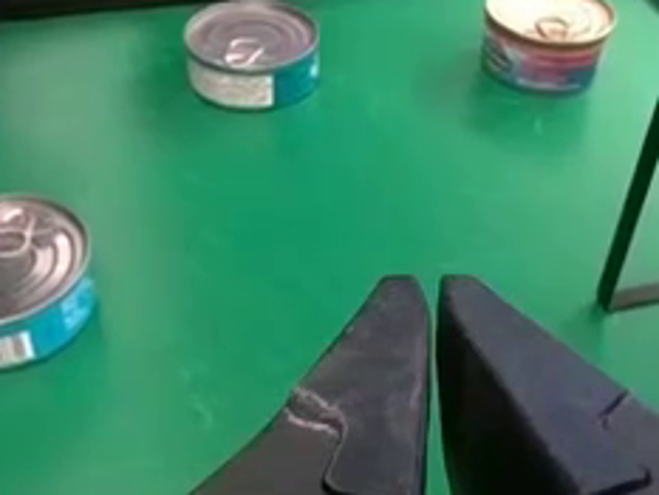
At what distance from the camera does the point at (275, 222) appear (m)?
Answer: Depth: 0.499 m.
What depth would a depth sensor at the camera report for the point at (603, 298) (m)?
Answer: Close to 0.456 m.
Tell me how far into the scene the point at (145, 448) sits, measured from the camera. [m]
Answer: Its depth is about 0.393 m.
